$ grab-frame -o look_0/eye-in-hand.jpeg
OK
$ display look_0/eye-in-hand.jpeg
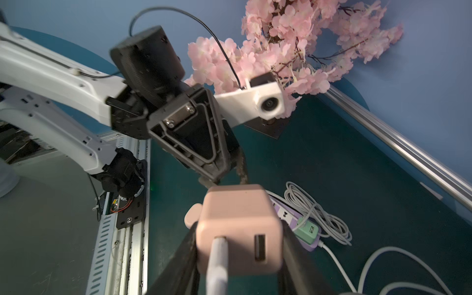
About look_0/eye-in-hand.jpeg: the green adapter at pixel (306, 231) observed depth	34.0 cm
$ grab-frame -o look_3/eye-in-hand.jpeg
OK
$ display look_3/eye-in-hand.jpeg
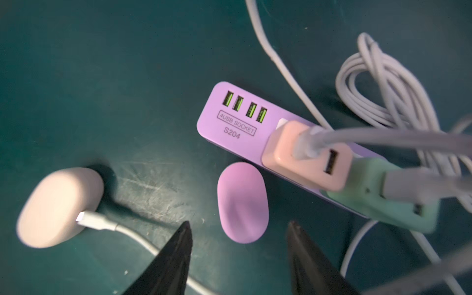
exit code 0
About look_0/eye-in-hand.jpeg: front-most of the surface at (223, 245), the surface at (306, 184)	the surface at (223, 245)
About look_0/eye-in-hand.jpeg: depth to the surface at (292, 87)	30.3 cm
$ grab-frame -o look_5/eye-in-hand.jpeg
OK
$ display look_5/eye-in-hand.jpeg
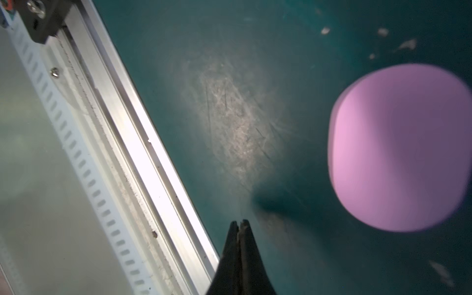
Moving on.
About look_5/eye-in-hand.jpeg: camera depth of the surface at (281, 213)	10.7 cm
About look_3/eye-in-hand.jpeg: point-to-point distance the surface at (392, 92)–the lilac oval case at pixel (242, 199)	13.7 cm
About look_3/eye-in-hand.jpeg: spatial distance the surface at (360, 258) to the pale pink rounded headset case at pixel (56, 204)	26.3 cm
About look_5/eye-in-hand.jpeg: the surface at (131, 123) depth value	14.3 cm
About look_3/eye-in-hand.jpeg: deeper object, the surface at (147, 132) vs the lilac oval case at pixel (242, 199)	the surface at (147, 132)
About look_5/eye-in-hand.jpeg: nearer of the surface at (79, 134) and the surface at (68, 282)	the surface at (79, 134)
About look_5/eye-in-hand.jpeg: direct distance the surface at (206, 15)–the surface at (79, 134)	17.2 cm
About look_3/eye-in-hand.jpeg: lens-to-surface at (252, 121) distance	14.1 cm
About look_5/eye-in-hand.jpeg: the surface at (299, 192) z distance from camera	10.1 cm
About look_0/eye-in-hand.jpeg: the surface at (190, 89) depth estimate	18.5 cm
